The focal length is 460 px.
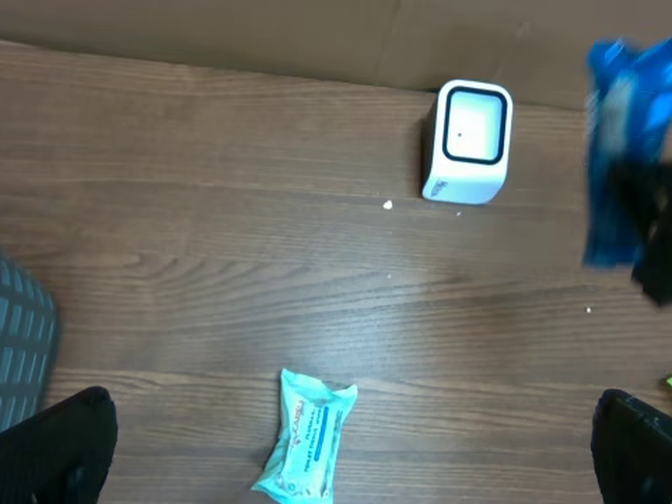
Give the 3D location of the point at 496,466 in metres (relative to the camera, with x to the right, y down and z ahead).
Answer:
(0.172, 0.230, 0.478)

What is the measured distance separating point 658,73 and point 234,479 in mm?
481

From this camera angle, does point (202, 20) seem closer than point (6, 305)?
No

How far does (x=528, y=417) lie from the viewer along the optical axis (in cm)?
49.8

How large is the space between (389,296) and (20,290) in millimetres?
348

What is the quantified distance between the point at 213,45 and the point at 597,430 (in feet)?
1.91

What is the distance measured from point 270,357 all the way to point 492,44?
440 millimetres

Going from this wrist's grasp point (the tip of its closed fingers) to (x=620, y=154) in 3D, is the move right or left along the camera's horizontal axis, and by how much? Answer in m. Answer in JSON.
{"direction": "right", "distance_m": 0.194}

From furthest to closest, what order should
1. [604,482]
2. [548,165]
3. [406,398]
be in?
[548,165]
[406,398]
[604,482]

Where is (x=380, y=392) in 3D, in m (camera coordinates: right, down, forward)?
(0.048, 0.151, 0.487)

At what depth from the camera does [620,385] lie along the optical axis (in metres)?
0.52

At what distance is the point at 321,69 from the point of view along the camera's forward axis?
0.58 metres

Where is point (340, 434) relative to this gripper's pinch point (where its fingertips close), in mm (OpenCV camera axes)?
(4, 155, 375)

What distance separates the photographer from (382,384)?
49.0 cm

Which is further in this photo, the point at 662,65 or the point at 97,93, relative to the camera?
the point at 97,93

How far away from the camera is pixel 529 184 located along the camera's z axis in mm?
586

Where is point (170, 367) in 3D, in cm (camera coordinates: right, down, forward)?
(-17.0, 11.8, 46.9)

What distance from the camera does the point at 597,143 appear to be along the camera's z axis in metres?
0.32

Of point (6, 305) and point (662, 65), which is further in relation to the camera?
point (6, 305)

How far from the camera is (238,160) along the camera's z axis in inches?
21.52

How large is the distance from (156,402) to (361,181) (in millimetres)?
333

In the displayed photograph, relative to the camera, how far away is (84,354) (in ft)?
1.52

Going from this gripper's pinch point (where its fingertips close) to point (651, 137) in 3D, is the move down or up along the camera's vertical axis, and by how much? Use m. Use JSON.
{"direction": "up", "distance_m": 0.109}

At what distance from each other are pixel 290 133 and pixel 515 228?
0.31 m

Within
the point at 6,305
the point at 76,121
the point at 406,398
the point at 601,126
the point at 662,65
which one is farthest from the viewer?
the point at 76,121

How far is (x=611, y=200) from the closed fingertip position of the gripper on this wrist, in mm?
307

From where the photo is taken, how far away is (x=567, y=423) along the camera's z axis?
50.0cm
